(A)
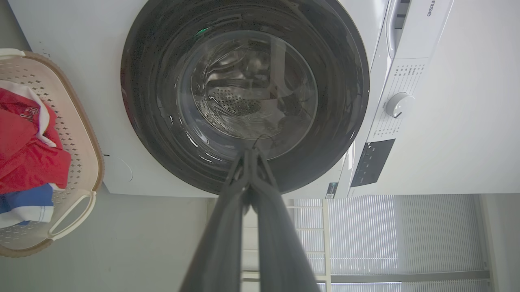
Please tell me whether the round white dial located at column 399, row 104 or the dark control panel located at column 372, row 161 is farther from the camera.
The dark control panel

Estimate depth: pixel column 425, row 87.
426 mm

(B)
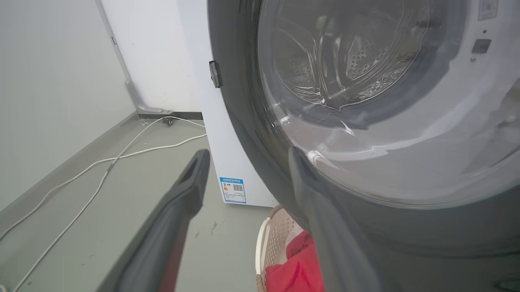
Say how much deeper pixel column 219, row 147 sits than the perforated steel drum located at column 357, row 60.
122 mm

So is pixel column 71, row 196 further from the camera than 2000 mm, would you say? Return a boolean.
False

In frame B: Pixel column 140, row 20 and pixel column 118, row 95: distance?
405 mm

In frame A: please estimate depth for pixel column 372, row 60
381 mm

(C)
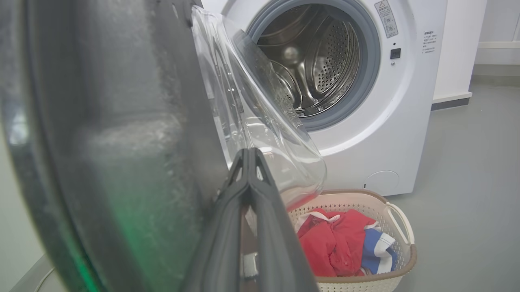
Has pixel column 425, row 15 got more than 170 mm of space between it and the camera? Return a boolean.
True

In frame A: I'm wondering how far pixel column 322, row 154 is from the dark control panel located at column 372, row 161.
164 mm

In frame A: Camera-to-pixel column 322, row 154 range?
458 mm

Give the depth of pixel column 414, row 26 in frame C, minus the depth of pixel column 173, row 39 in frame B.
-526 mm

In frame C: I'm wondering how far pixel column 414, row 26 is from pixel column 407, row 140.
294 mm

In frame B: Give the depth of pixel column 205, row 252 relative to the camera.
543 mm

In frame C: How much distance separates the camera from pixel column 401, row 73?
478 mm

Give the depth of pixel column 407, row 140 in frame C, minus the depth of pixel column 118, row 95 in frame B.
-498 mm

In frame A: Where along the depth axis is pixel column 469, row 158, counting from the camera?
558 mm

